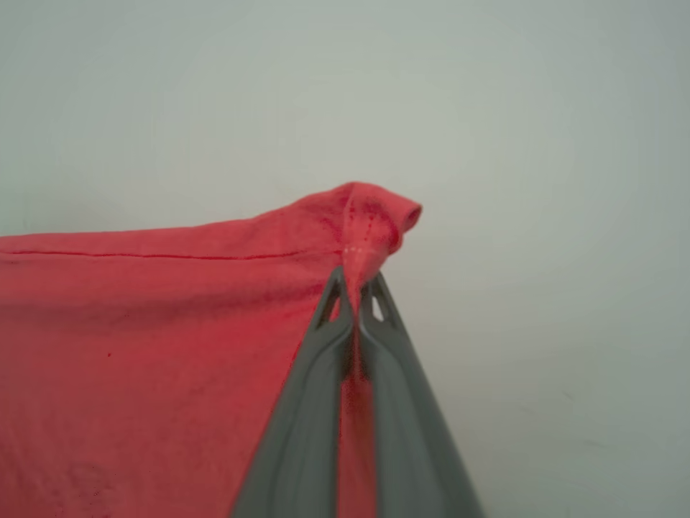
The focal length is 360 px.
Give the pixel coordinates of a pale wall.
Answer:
(577,180)

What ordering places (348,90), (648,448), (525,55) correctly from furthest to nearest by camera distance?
(648,448) > (348,90) > (525,55)

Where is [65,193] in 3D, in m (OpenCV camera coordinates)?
(-0.261, -0.062, 0.323)

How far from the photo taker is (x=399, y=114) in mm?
230

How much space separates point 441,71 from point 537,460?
337 mm

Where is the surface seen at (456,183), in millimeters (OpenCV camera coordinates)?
(76, -52, 237)

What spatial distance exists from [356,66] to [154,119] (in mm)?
165

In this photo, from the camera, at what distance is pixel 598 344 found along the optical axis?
25.4 cm

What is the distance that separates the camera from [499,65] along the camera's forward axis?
206 millimetres

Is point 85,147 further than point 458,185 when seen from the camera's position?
Yes

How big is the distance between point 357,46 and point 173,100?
14.6cm

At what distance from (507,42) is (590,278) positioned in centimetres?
16.5

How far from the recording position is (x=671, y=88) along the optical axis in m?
0.188

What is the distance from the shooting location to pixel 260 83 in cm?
24.5

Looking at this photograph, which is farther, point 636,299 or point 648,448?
point 648,448

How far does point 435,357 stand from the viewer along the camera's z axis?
0.964ft

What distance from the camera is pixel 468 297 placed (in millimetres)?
265

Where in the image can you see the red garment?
(111, 345)

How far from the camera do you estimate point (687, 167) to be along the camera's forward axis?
0.652 ft
